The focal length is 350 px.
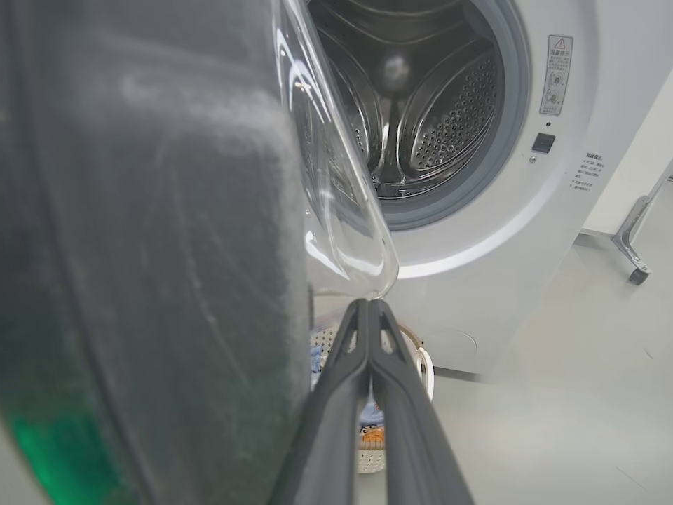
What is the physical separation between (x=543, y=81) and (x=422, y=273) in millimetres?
292

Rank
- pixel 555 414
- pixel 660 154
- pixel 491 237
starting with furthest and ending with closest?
pixel 660 154 → pixel 555 414 → pixel 491 237

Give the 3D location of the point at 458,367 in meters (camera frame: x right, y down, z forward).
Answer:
(0.226, 0.215, 0.644)

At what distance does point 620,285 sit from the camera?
38.63 inches

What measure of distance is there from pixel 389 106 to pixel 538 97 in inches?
13.76

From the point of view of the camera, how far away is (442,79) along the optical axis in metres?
0.628

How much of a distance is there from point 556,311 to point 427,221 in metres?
0.598

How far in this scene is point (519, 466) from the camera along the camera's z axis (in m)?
0.541

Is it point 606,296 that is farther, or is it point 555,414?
point 606,296

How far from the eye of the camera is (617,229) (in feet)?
3.593

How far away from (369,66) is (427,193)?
31.3cm

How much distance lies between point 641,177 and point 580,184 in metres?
0.857

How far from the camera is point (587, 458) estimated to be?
0.560 meters

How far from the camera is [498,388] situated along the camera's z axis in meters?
0.653

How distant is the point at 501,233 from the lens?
0.467m

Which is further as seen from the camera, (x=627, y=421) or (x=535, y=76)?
(x=627, y=421)

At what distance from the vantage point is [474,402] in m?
0.625

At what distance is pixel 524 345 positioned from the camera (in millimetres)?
750

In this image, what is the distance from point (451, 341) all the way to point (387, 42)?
0.535 meters

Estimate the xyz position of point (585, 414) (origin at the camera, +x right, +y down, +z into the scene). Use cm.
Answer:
(46.8, 30.6, 62.7)

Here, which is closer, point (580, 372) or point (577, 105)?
point (577, 105)

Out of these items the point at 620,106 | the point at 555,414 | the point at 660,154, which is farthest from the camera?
the point at 660,154

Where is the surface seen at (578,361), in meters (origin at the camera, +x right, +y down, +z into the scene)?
(0.528, 0.240, 0.731)
